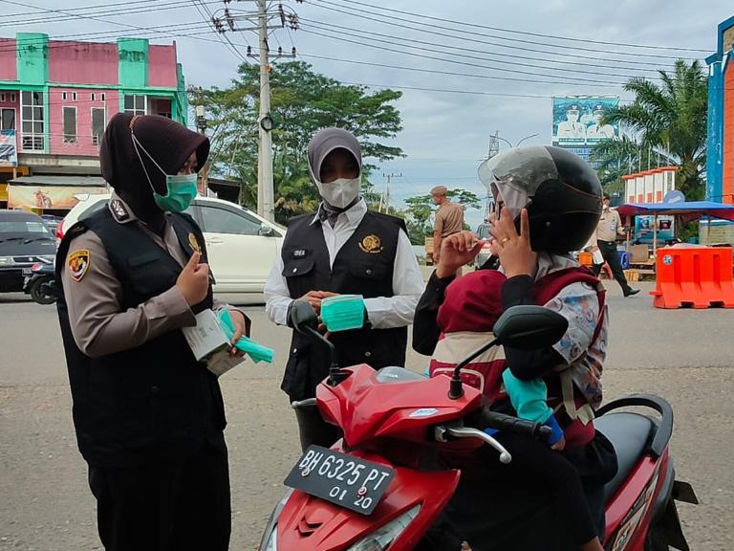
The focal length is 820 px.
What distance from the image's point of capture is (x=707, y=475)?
180 inches

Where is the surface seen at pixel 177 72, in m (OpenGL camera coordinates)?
(-8.33, 8.92, -36.10)

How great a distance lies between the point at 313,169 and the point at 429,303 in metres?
0.93

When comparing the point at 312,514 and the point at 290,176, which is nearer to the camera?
the point at 312,514

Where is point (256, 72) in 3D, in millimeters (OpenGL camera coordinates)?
(-5290, 9740, -39325)

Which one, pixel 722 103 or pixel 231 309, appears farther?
pixel 722 103

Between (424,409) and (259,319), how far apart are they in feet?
32.2

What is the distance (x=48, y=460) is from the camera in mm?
5061

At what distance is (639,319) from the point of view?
1087 cm

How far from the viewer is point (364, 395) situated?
6.23 feet

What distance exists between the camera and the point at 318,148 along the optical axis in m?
3.29

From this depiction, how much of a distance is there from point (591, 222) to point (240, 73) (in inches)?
1559

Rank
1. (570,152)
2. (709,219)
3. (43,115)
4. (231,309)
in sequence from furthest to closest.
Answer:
(43,115) → (709,219) → (231,309) → (570,152)

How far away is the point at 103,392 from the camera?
247cm

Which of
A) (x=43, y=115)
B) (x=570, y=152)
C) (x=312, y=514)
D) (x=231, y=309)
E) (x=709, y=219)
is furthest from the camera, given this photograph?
(x=43, y=115)

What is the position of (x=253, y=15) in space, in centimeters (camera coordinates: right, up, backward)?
(-369, 847, -2676)

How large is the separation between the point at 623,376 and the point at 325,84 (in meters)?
36.0

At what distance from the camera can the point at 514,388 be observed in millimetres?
2066

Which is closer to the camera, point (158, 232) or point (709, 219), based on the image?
point (158, 232)

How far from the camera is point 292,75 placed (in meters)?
41.8

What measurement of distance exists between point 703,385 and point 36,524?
517cm

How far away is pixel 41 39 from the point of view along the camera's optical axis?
34921 millimetres

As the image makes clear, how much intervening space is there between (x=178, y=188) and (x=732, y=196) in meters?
27.2
